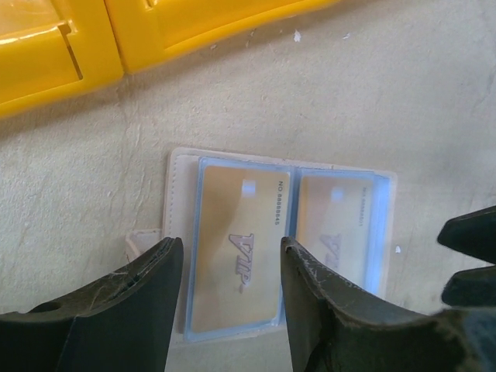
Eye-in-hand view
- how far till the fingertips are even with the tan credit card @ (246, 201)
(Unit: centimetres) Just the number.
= 3.4
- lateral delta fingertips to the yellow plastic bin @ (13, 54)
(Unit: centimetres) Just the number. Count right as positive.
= -6.6
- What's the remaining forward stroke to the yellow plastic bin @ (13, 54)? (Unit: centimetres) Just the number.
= 2.0
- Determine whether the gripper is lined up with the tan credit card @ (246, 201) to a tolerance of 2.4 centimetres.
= yep
